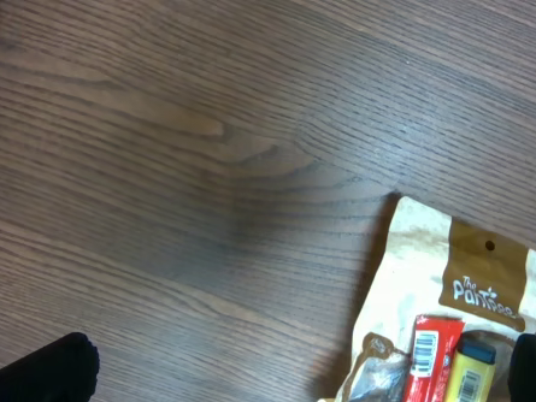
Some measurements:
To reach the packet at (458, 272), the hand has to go right.
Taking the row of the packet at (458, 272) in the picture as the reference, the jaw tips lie below it.
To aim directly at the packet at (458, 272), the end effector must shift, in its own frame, down.
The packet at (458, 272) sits 26 cm from the camera.
